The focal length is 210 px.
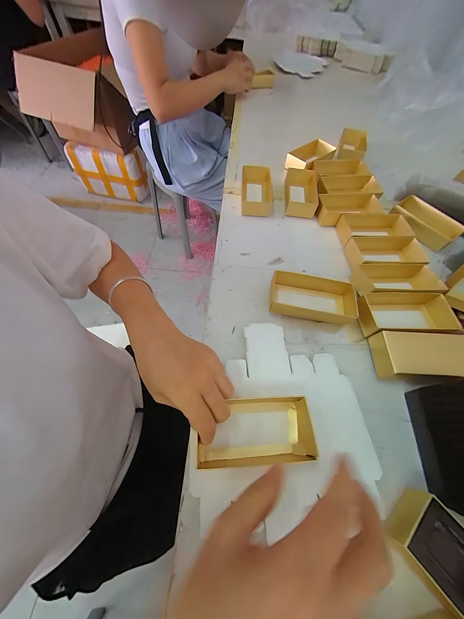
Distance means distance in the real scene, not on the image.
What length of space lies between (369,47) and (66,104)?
1483 millimetres

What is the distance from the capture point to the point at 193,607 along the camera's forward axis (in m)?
0.10

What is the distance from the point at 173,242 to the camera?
1.34 m

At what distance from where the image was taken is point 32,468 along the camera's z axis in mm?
171

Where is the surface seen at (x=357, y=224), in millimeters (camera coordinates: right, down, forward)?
(240, -163, 402)

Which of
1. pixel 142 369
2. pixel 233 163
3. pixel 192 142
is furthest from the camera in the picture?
pixel 192 142

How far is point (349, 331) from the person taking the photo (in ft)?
1.00

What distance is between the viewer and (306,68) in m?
0.96

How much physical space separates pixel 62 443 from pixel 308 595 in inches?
8.65

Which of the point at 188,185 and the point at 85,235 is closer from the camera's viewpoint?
the point at 85,235

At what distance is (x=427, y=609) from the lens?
184 millimetres

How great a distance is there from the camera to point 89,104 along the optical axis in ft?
3.51

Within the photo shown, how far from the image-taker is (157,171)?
0.88 metres

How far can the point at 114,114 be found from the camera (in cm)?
110.3

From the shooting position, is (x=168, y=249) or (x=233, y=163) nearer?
(x=233, y=163)

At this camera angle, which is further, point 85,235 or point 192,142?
point 192,142

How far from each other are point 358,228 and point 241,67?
638 mm

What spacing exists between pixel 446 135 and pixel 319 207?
0.45 meters

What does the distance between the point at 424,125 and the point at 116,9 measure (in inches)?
32.98

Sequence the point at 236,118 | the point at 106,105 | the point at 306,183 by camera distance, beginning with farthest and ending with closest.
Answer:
the point at 106,105, the point at 236,118, the point at 306,183

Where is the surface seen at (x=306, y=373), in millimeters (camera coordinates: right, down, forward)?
(94, 81, 265)

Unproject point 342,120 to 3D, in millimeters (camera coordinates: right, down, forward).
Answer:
(467, -797, 888)

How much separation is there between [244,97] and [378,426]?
0.96m
